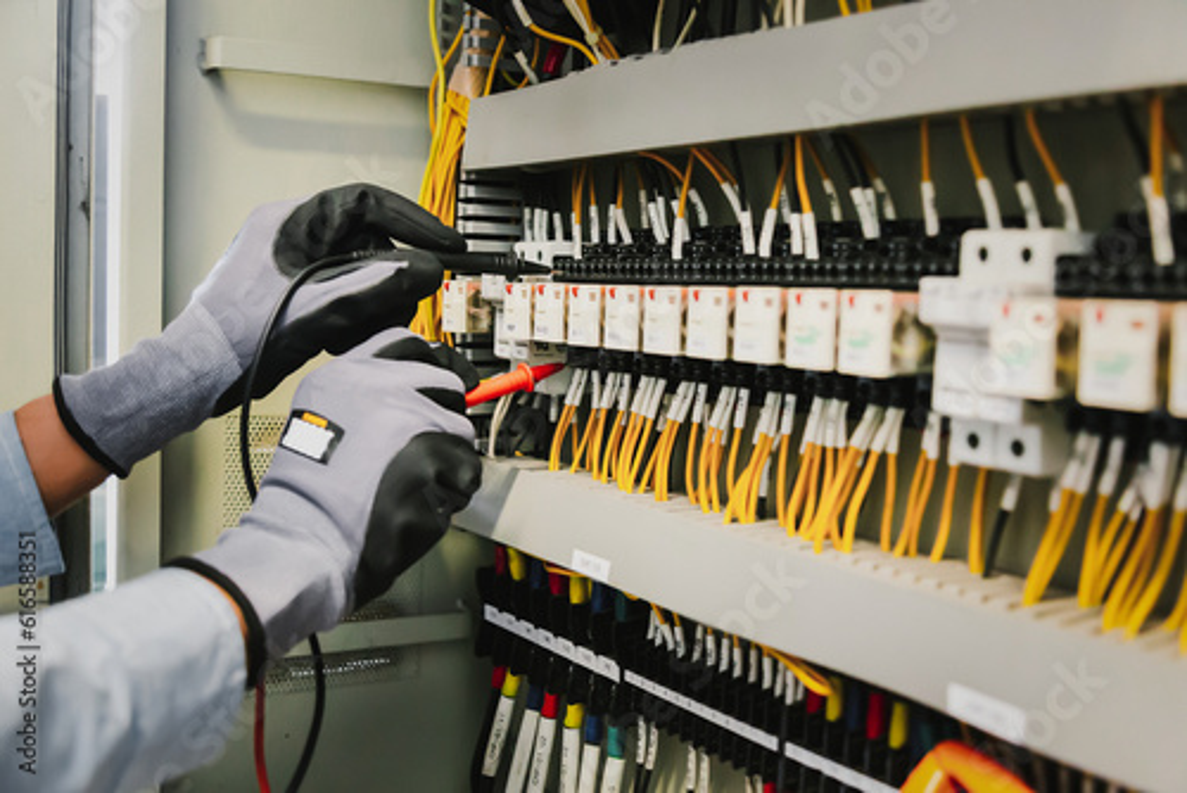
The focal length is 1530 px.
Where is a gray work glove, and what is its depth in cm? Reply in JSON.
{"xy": [245, 309], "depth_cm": 73.6}
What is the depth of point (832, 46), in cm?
62.4
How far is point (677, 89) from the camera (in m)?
0.708
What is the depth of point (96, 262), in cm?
85.1
